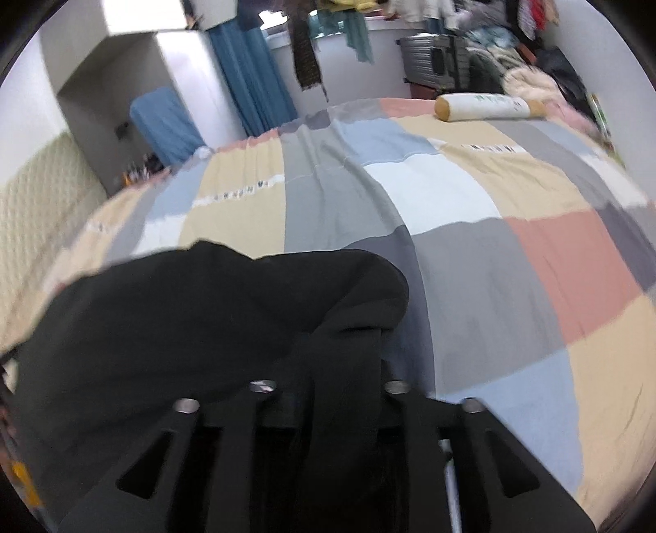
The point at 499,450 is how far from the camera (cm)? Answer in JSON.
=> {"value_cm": 4.5}
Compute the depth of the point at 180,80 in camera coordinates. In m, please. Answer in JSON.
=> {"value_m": 0.869}
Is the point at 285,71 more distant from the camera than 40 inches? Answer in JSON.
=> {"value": true}
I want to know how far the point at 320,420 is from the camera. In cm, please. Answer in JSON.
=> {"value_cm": 8.2}
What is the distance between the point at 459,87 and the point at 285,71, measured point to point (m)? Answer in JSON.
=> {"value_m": 1.278}
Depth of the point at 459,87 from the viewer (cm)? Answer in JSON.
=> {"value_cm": 110.7}
